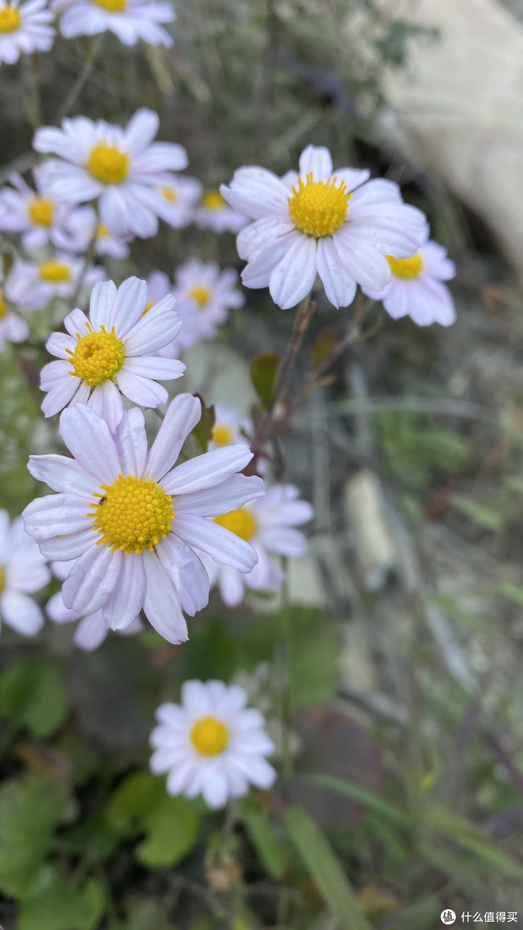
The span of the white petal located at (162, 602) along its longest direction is 0.017 m.
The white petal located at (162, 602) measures 0.006 m across.
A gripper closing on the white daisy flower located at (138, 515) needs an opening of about 0.045 m.
